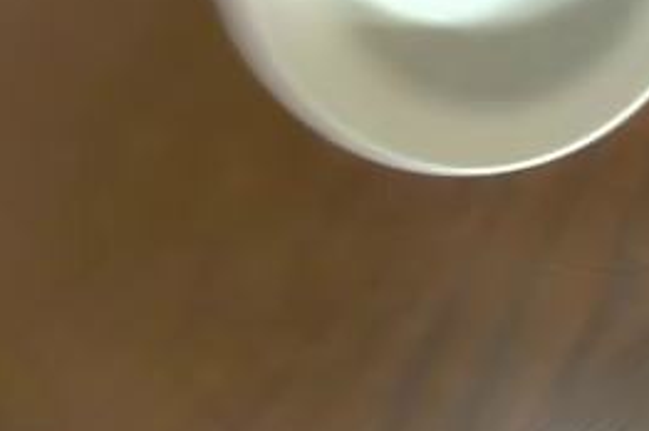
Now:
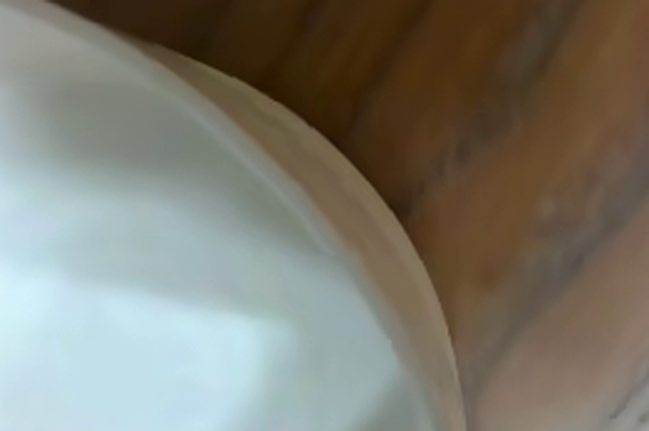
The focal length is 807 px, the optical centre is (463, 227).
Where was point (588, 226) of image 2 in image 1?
out of view
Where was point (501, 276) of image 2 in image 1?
out of view
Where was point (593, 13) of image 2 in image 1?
out of view
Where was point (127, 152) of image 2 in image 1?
out of view
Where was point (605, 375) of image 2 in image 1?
out of view
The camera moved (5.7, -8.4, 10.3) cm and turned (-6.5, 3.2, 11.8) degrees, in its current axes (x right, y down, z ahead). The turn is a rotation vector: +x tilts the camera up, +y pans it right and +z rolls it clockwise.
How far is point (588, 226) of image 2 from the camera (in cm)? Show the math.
Match in image 1: out of view, so can't triangulate
Depth ≈ 11.2 cm
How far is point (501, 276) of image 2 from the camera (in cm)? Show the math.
Match in image 1: out of view, so can't triangulate
Depth ≈ 11.5 cm
